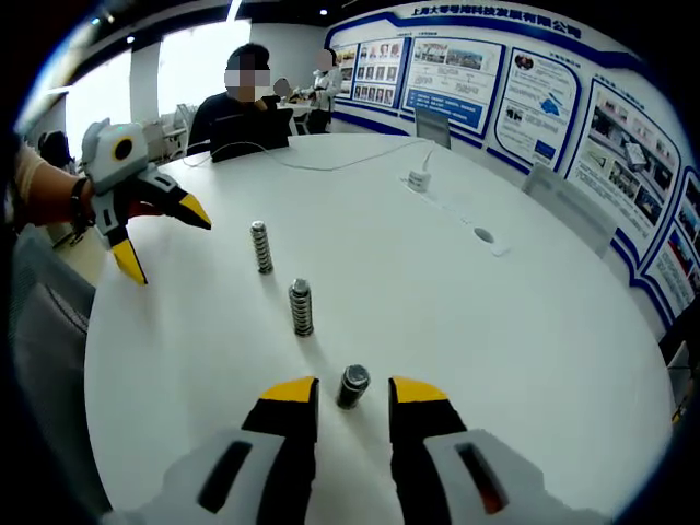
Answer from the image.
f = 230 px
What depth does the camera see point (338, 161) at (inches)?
20.2 inches

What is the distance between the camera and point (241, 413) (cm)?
12.7 centimetres

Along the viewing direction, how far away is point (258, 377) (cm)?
15.0 centimetres

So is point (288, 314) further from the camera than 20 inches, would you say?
no

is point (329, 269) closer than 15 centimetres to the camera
no

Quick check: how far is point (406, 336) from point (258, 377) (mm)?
128 millimetres

